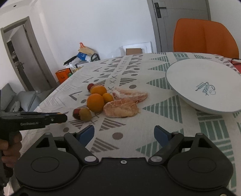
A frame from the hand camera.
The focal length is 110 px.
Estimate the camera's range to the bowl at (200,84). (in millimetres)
221 mm.
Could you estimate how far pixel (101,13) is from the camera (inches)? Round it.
53 in.
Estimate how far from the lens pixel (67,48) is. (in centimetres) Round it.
192 cm.
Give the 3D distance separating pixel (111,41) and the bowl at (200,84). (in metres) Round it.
1.73 m.
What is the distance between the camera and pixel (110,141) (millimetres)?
180 mm.
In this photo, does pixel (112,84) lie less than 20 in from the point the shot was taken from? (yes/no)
Yes.
